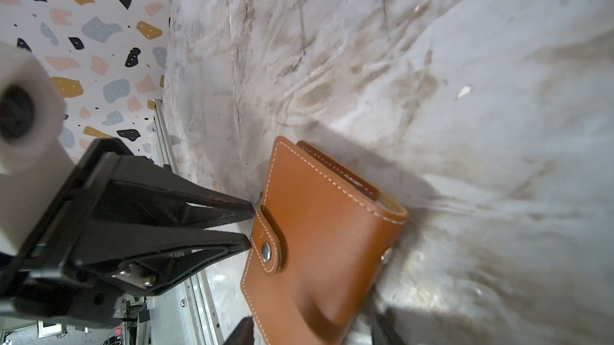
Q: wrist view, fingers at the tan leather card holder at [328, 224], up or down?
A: up
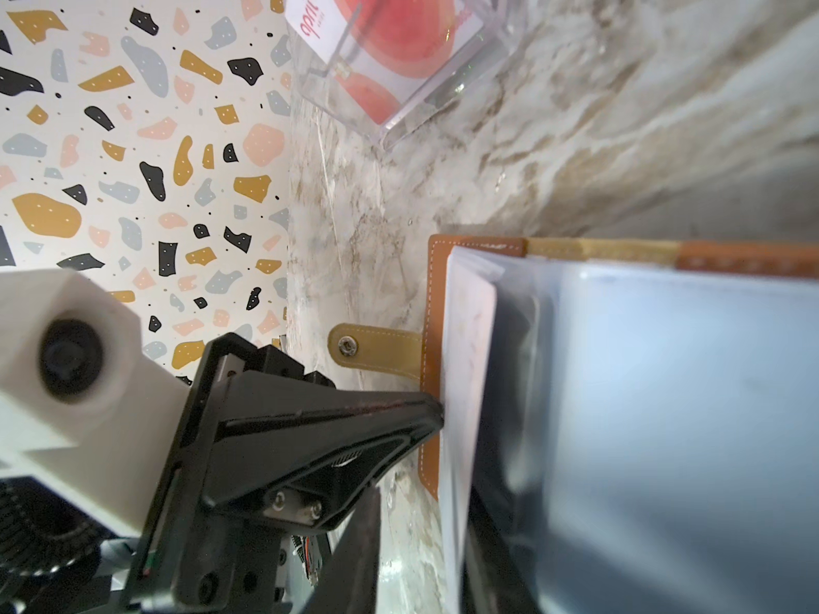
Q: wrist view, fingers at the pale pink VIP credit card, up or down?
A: up
